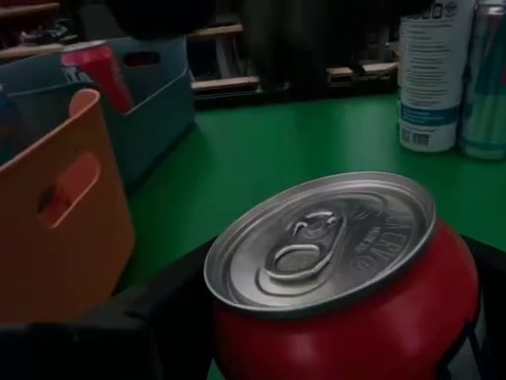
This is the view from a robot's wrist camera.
Input: For the longest reach from an image edge to the white can located at (x=434, y=31), should the arm enter from the left or right edge?
A. left B. right
Output: A.
Input: Which is horizontally closer to the image's left edge, the red soda can located at (x=88, y=57) or the white can located at (x=434, y=31)?
A. the red soda can B. the white can
Output: A.
